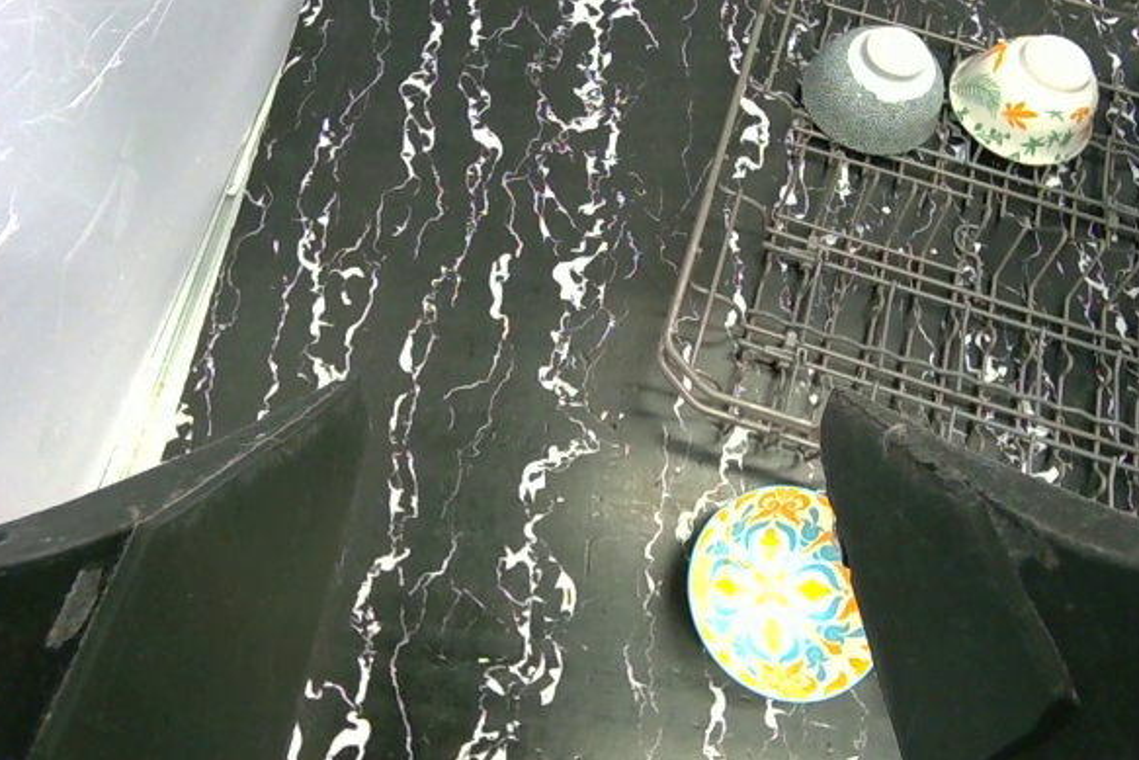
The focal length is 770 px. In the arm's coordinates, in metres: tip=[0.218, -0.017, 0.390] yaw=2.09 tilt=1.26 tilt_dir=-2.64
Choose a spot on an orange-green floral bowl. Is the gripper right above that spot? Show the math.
Orange-green floral bowl: at (774, 608)
Going straight down, the gripper lands at: (557, 547)
Error right in the picture ≈ 0.139 m
Error up in the picture ≈ -0.037 m
Picture right, in the arm's axes = (cos(yaw), sin(yaw)) = (cos(2.09), sin(2.09)) = (-0.496, 0.868)
Picture up, in the arm's axes = (-sin(yaw), cos(yaw)) = (-0.868, -0.496)
Move = error right × picture right + error up × picture up = 0.139 × (-0.496, 0.868) + (-0.037) × (-0.868, -0.496) = (-0.037, 0.139) m
Goal = tip + move = (0.218, -0.017) + (-0.037, 0.139) = (0.181, 0.122) m
Length of the move = √((-0.037)² + 0.139²) = 0.144 m
Lined up (within 0.02 m)? 0.144 ≥ 0.02, so no
